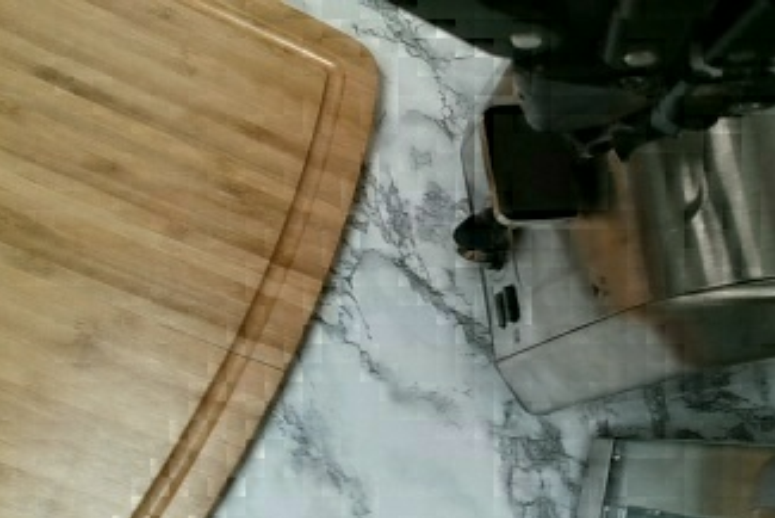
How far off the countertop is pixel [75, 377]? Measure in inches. 0.8 inches
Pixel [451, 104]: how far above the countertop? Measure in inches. 0.0 inches
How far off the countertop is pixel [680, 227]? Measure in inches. 6.7 inches
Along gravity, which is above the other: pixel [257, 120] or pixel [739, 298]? Pixel [739, 298]
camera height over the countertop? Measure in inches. 14.1 inches
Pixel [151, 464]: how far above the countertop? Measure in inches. 0.8 inches
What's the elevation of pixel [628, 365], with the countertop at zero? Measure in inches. 5.3 inches
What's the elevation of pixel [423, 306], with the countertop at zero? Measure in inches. 0.0 inches
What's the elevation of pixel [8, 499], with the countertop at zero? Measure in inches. 0.7 inches
